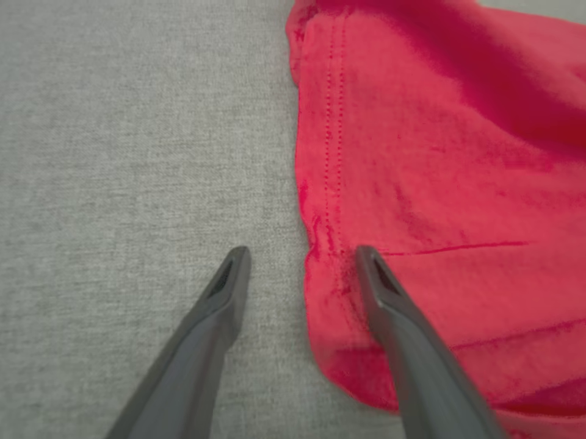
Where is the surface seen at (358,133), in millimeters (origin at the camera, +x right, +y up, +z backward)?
(26, 34, -120)

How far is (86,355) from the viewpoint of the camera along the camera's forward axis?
90 mm

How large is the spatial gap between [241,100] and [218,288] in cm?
9.0

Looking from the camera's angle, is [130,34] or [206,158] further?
[130,34]

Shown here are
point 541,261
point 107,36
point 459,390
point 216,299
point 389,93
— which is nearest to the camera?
point 459,390

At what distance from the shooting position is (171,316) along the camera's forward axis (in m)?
0.10

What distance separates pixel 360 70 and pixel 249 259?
0.297ft

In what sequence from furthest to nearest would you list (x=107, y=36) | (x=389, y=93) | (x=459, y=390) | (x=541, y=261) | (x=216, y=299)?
(x=107, y=36)
(x=389, y=93)
(x=541, y=261)
(x=216, y=299)
(x=459, y=390)

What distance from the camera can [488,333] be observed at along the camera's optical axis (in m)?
0.09

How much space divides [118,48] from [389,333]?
0.18m

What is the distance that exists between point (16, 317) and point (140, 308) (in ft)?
0.13

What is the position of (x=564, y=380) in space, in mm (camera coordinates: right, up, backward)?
(87, -51, -84)

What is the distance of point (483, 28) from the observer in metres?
0.11

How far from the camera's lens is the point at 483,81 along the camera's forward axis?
0.12 meters

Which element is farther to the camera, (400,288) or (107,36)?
(107,36)

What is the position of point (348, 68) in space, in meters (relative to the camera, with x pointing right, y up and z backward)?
(0.023, 0.063, -0.126)

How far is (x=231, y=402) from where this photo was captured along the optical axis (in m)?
0.09

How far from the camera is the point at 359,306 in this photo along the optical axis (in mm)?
95

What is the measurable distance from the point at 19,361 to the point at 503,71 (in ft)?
0.64

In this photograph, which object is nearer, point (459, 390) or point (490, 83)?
point (459, 390)

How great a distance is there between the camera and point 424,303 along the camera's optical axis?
0.09 metres

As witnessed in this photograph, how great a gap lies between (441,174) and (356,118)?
0.04 m

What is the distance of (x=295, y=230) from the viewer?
0.11m
